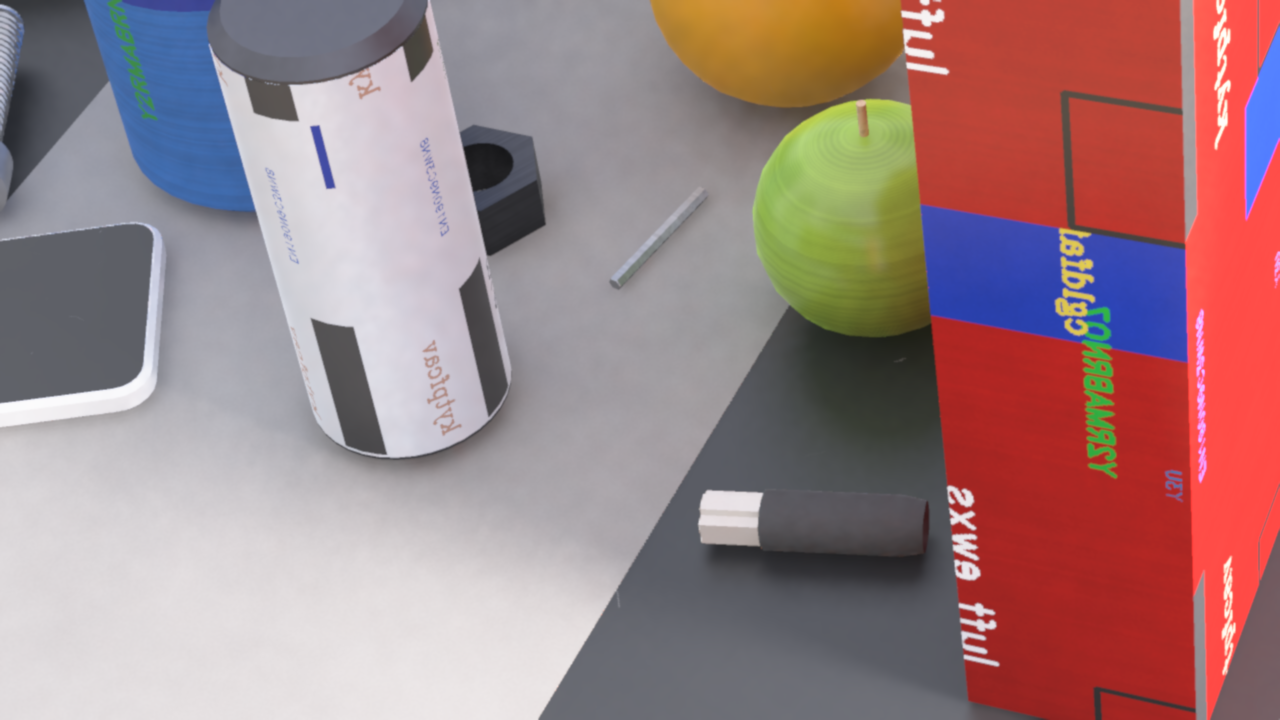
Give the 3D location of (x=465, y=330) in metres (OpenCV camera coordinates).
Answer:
(-0.044, -0.007, 0.830)

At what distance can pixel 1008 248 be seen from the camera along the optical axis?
663 mm

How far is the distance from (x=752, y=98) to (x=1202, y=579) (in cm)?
24.6

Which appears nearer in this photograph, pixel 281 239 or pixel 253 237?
pixel 281 239

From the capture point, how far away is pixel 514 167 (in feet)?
2.970

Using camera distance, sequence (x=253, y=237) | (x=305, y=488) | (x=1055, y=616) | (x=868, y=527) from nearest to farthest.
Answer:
(x=1055, y=616)
(x=868, y=527)
(x=305, y=488)
(x=253, y=237)

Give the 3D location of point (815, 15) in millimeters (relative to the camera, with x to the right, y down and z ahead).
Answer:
(47, -92, 886)

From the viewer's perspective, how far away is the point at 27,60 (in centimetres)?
99.8

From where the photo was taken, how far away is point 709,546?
818 mm

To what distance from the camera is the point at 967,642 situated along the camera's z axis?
0.756 metres

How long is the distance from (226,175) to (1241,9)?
35.3cm

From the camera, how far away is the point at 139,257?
2.993 ft

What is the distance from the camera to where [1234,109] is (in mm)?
662

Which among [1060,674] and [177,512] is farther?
[177,512]

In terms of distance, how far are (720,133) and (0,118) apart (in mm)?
210

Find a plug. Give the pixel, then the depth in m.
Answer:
[817, 521], 0.803 m

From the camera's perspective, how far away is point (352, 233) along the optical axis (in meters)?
0.794

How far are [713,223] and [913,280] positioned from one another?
0.299ft
